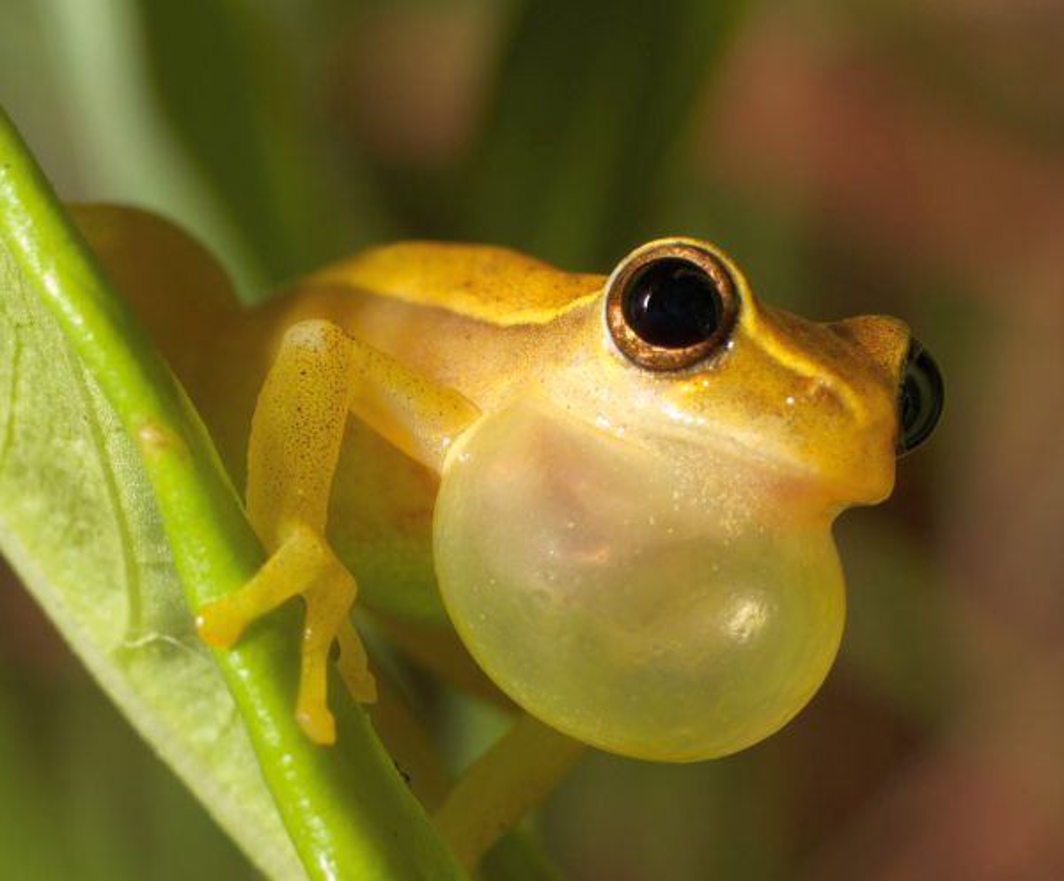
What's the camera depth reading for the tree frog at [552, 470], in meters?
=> Roughly 0.043 m.
